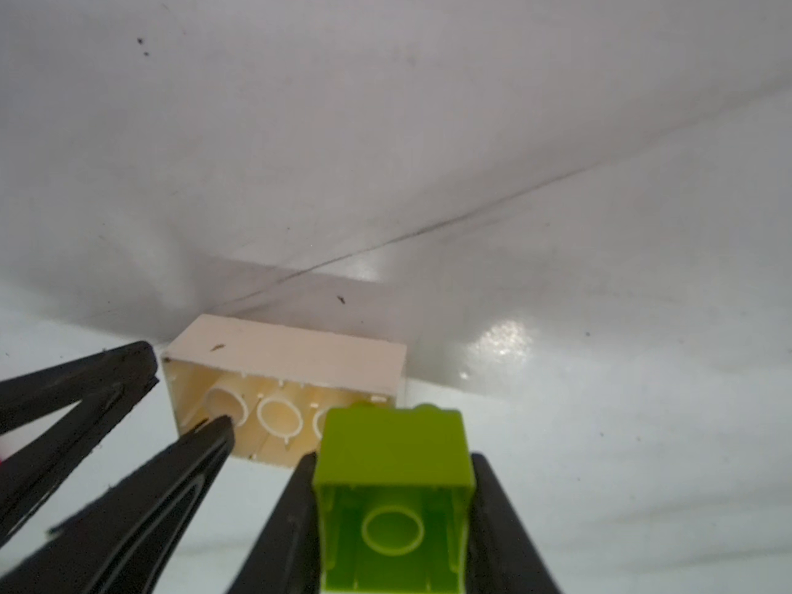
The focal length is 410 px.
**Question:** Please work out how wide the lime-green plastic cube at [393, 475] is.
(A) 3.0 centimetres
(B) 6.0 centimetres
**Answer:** A

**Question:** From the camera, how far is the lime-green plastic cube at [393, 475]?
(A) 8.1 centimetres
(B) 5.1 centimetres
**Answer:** A

